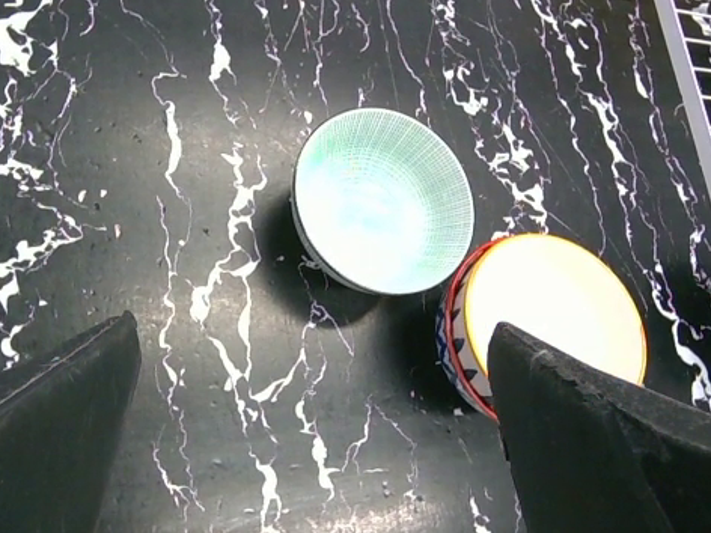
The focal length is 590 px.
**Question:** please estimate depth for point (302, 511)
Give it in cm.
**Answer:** 34

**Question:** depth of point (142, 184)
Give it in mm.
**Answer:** 343

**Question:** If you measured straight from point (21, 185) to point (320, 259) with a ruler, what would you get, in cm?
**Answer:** 17

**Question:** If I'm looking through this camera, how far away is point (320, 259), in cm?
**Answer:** 32

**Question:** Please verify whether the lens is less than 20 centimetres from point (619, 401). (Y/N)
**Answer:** Y

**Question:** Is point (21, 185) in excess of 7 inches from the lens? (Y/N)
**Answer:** Y

